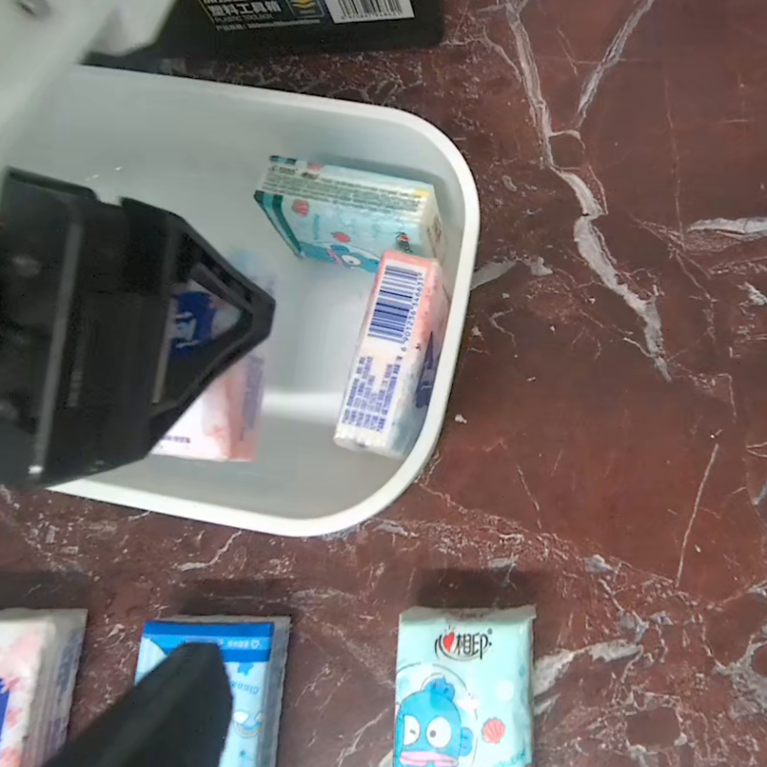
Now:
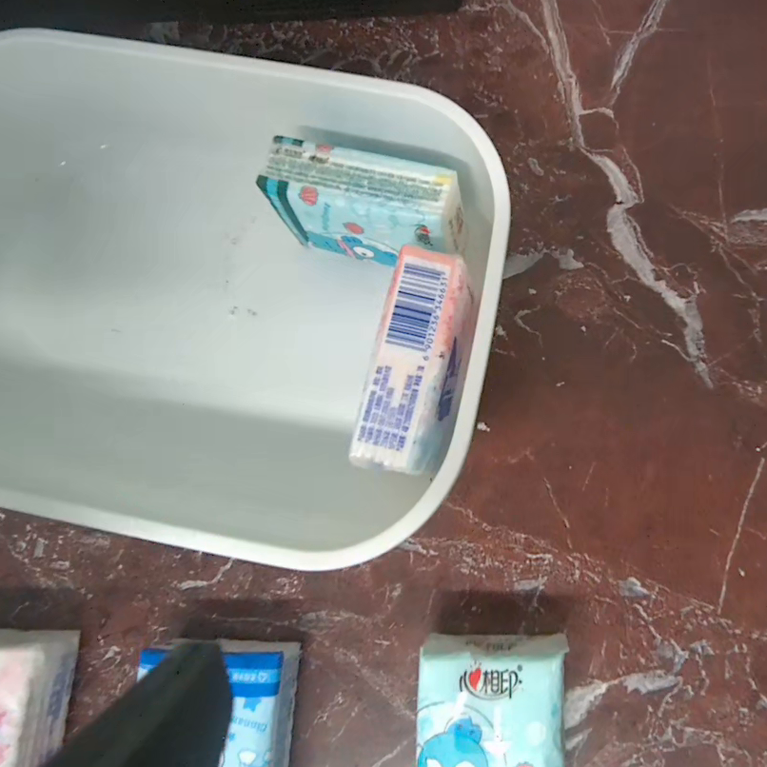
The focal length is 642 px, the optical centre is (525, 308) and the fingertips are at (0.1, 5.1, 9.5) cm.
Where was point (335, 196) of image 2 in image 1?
[324, 208]
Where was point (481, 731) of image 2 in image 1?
[454, 689]
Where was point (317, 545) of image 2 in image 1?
[304, 515]
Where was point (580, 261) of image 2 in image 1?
[550, 267]
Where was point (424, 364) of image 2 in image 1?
[403, 355]
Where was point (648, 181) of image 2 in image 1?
[611, 195]
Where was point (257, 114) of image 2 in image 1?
[255, 137]
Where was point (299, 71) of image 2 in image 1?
[293, 98]
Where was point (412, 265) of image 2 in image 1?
[392, 267]
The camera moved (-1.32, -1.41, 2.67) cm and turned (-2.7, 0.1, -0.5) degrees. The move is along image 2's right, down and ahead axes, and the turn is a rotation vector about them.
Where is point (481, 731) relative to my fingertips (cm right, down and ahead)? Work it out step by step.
Match in image 1: (454, 689)
Lens distortion: small
Without the rotation = (454, 689) rotated by (2.7, -0.1, 0.5) degrees = (452, 649)
Parallax in y = 649 - 731 = -82 px
Pixels from centre = 649 - 308 = 341 px
Depth = (focal length * move down - pixels from centre * move ahead) / parallax = (642 * (-1.41) - 341 * 2.67) / (-82) = (-905.22 - 910.47) / (-82) = -1815.69 / (-82) = 22.1 cm
Right of the camera ~ -1.6 cm
Down from the camera ~ 13.6 cm
From the fingertips = (right, down, depth) - fingertips = (-1.6, 13.6, 22.1) - (0.1, 5.1, 9.5) = (-1.7, 8.5, 12.6) cm
Between the fingers? no
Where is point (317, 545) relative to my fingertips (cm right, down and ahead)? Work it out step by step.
Match in image 1: (304, 515)
Lens distortion: small
Without the rotation = (304, 515) rotated by (2.7, -0.1, 0.5) degrees = (304, 480)
Parallax in y = 480 - 545 = -65 px
Pixels from centre = 480 - 308 = 172 px
Depth = (focal length * move down - pixels from centre * move ahead) / parallax = (642 * (-1.41) - 172 * 2.67) / (-65) = (-905.22 - 459.24) / (-65) = -1364.46 / (-65) = 21.0 cm
Right of the camera ~ -6.8 cm
Down from the camera ~ 7.2 cm
From the fingertips = (right, down, depth) - fingertips = (-6.8, 7.2, 21.0) - (0.1, 5.1, 9.5) = (-6.9, 2.1, 11.5) cm
Between the fingers? no
